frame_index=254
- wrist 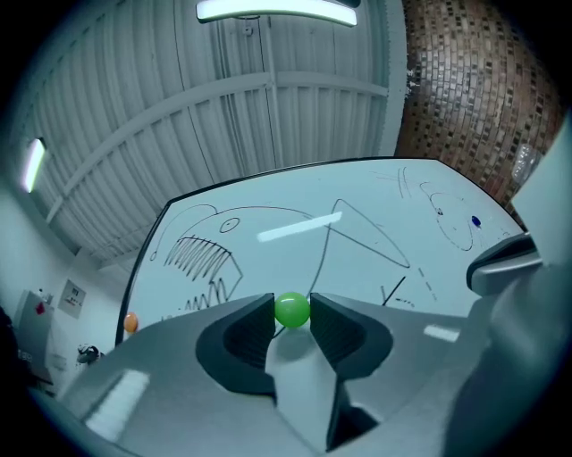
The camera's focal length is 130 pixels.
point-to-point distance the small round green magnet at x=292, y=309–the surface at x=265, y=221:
137 mm
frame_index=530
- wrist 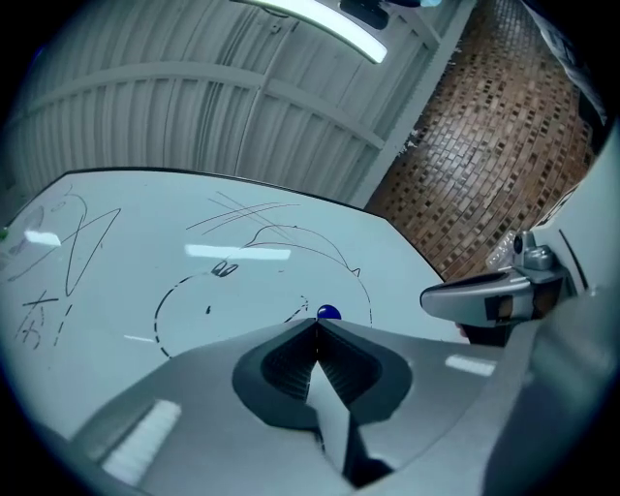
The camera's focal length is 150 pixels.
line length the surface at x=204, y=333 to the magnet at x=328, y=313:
119 mm
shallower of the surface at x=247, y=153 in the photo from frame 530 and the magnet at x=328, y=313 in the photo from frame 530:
The magnet at x=328, y=313 in the photo from frame 530
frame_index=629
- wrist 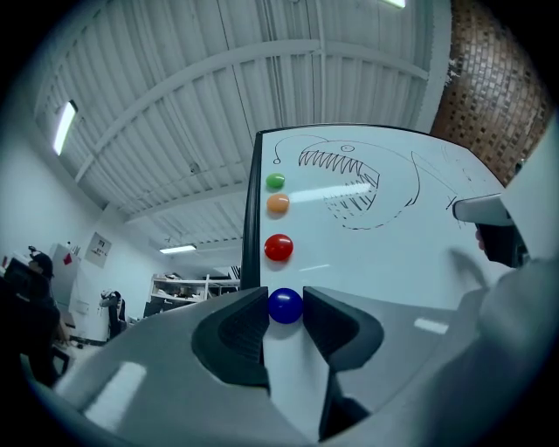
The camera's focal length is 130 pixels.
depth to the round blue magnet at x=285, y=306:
96 mm
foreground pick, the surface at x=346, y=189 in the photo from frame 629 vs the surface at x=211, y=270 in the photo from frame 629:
The surface at x=346, y=189 in the photo from frame 629
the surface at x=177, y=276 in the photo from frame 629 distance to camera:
3296 mm
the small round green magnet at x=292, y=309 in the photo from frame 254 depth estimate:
101 mm
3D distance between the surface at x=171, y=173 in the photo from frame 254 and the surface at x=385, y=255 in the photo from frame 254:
1835 mm
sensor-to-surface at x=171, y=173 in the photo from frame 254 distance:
1146 mm
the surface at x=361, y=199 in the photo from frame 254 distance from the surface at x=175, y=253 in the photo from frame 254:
332 mm
